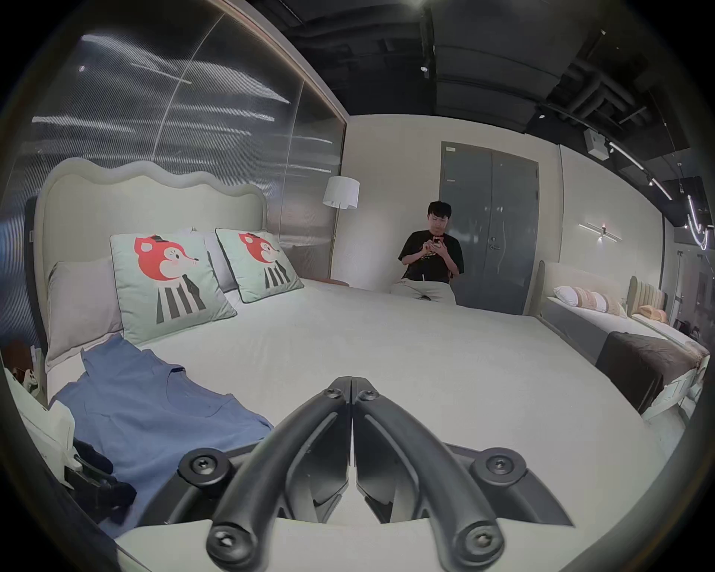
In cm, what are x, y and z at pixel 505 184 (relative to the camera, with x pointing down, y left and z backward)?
(-136.1, -196.0, -215.5)

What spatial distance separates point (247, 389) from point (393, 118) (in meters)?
3.44

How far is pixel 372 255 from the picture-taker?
2.83m

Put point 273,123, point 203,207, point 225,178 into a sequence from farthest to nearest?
point 273,123 → point 225,178 → point 203,207

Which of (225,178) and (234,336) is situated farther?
(225,178)

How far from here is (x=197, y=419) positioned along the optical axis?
0.24 meters

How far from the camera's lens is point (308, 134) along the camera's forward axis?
1.87 m

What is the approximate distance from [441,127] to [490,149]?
0.74m

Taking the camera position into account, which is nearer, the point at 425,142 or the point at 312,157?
the point at 312,157

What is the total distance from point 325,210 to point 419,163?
142.6 cm

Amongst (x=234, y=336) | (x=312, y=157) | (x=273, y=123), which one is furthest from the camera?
(x=312, y=157)

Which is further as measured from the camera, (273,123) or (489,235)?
(489,235)

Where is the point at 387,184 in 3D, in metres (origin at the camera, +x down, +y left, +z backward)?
(-1.382, -0.399, -2.630)

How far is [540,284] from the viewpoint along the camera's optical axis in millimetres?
2114

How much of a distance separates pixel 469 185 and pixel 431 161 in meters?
0.60

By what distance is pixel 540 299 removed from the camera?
2073mm

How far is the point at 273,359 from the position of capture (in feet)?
1.58

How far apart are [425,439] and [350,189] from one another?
7.386 feet

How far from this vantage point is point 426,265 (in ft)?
5.25

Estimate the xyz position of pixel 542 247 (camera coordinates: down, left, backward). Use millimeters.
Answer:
(-548, -2508, -2131)

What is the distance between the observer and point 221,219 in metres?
1.09

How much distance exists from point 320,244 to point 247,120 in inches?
66.20

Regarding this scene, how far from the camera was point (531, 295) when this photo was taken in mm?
2289
